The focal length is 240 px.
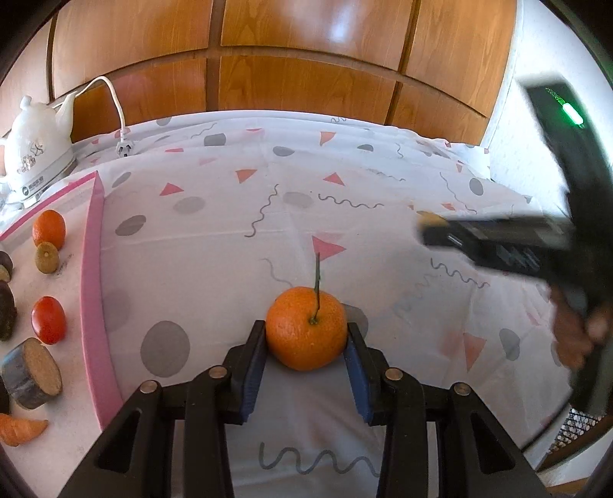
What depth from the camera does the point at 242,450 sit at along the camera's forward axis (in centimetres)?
7.8

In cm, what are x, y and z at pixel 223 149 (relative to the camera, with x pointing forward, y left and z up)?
(27.2, 10.7, 15.6)

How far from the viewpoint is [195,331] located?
0.115 m

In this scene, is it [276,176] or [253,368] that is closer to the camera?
[253,368]

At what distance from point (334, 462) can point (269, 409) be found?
1.58 inches

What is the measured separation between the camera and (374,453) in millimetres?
81

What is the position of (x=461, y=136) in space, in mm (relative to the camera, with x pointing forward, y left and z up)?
(493, -455, 378)

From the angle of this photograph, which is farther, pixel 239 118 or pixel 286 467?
pixel 239 118

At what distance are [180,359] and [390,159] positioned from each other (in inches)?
14.80

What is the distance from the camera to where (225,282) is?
14.1cm

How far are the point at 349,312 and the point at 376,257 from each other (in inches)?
2.36

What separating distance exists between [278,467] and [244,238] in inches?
5.86

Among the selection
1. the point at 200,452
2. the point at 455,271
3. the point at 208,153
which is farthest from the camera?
the point at 208,153

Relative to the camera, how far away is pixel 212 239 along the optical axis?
0.540ft

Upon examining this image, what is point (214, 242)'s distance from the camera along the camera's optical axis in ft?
0.536

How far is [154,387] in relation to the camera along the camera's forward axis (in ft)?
0.205

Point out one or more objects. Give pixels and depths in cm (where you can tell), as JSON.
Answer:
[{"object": "white ceramic kettle", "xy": [36, 153]}, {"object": "pink-rimmed tray", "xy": [92, 291]}, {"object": "brown-green round fruit", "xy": [46, 257]}, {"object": "yellow-tan fruit", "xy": [430, 219], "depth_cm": 16.8}, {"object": "cut log-shaped slice", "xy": [32, 372]}, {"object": "red tomato-like fruit", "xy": [48, 320]}]

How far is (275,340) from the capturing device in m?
0.102
